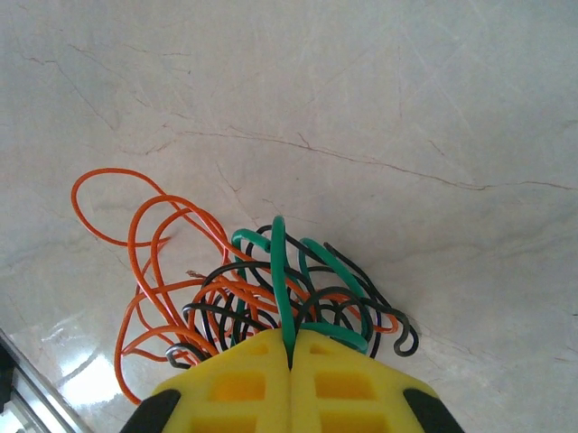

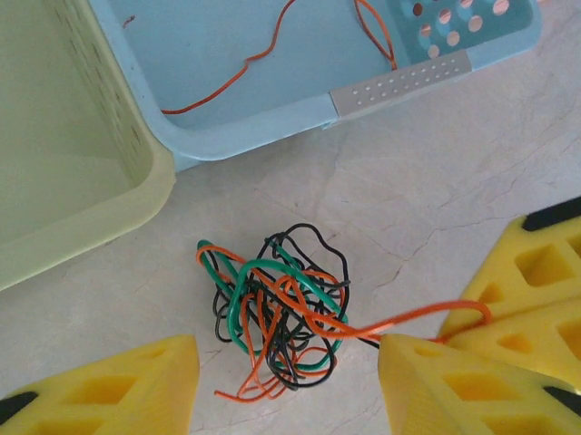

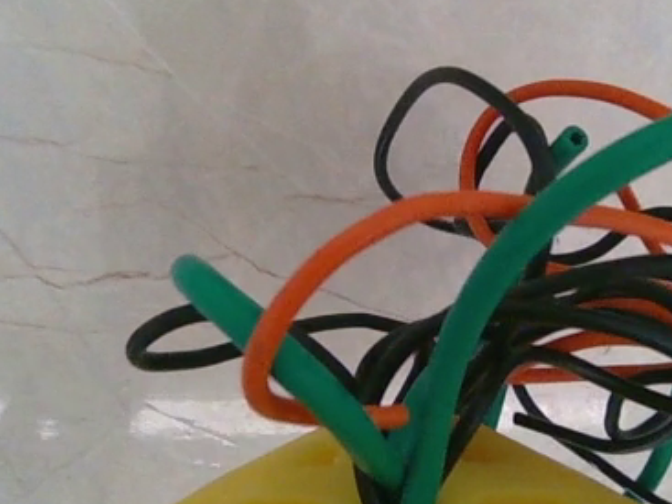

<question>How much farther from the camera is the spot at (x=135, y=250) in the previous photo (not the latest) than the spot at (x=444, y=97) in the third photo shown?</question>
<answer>0.040 m.</answer>
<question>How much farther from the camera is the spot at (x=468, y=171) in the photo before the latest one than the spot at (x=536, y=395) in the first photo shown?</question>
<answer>0.162 m.</answer>
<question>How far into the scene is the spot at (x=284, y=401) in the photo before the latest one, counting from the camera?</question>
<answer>0.202 m.</answer>
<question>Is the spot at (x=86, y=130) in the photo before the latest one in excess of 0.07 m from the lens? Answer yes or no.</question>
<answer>Yes.</answer>
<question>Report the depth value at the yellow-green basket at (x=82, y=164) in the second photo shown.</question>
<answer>0.174 m.</answer>
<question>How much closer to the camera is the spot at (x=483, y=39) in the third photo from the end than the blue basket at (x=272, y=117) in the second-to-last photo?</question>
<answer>0.022 m.</answer>
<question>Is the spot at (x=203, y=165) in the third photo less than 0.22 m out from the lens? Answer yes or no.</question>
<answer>Yes.</answer>
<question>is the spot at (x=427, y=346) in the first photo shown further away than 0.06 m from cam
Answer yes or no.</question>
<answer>Yes.</answer>
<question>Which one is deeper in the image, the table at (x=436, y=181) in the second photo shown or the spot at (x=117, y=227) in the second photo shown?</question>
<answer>The table at (x=436, y=181) in the second photo shown.</answer>
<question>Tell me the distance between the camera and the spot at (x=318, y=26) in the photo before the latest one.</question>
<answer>0.229 m.</answer>
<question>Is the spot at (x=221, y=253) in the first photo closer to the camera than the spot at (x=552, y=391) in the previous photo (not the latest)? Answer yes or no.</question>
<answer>No.</answer>
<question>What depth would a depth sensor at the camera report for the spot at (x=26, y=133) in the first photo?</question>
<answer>0.226 m.</answer>
